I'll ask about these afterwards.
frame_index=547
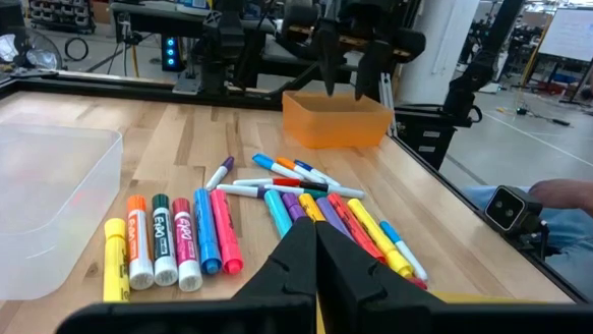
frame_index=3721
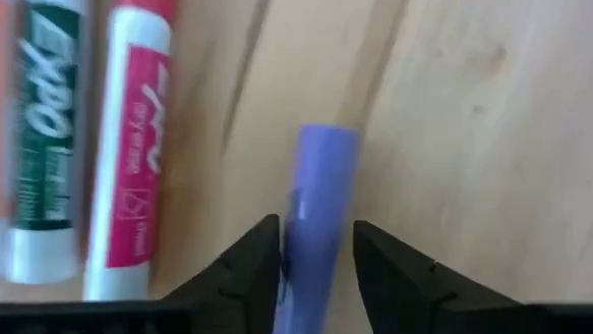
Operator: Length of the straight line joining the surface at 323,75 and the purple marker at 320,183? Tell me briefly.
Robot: roughly 1.5 in
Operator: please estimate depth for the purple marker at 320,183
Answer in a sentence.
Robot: It's 3.7 in away.
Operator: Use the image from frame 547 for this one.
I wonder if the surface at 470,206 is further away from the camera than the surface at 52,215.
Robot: yes
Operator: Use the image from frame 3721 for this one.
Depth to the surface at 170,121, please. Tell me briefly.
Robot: About 4.3 in from the camera.
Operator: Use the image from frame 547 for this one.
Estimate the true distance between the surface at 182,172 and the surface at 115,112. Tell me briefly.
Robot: Close to 10.6 in.
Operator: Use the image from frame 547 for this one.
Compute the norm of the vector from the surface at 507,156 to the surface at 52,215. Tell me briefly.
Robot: 135.5 in
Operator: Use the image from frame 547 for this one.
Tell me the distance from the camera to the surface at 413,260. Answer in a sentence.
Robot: The surface at 413,260 sits about 12.9 in away.
